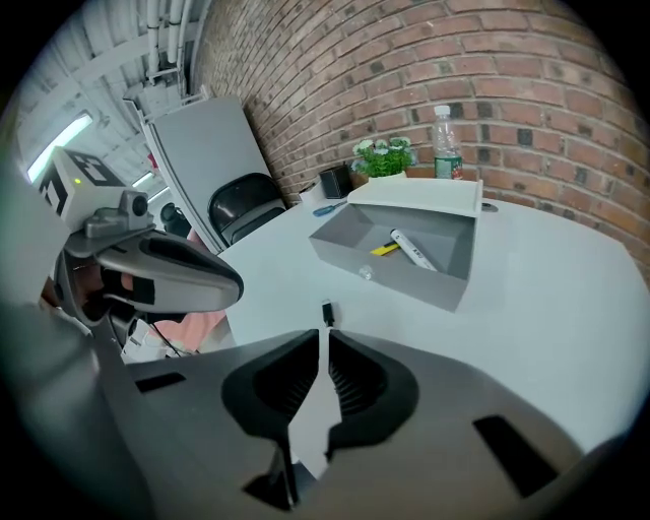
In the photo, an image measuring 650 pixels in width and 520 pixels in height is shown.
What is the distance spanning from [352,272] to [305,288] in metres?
0.084

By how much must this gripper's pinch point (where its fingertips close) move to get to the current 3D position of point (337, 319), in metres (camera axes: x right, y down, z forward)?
(0.021, 0.028, 0.084)

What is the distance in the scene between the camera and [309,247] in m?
0.361

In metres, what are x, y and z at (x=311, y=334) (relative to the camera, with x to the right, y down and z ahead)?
(-0.011, 0.054, 0.100)

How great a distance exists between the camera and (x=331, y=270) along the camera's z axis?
27.0 cm

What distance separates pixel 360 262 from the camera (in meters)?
0.210

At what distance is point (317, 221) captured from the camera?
474 mm

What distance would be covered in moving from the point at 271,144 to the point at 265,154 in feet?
0.443

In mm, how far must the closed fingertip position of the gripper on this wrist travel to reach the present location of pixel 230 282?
72

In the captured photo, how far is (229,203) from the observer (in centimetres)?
71.6

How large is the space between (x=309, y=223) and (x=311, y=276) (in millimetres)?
253

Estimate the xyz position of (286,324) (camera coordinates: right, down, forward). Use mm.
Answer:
(-57, 98, 207)

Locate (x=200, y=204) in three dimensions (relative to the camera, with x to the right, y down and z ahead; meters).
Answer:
(-0.661, -0.274, 0.648)

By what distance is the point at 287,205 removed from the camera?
1112 millimetres

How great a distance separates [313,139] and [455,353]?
813mm

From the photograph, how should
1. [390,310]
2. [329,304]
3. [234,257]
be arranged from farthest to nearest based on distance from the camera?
[234,257], [329,304], [390,310]

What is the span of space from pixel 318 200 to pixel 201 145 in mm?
710

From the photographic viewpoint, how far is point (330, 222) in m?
0.298

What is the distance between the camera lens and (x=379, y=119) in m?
0.374

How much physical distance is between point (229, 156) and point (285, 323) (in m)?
0.938

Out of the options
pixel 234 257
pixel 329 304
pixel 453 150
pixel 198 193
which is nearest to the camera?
pixel 329 304

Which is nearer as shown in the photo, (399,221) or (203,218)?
(399,221)

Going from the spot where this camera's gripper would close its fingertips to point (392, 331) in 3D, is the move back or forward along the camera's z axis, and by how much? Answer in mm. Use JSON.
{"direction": "forward", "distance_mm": 48}

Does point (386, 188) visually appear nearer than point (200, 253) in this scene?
No

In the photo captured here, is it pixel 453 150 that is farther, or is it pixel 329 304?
pixel 453 150

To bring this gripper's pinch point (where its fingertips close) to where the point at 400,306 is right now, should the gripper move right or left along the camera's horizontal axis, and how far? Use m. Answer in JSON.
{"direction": "right", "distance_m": 0.099}

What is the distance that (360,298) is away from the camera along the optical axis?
206 millimetres
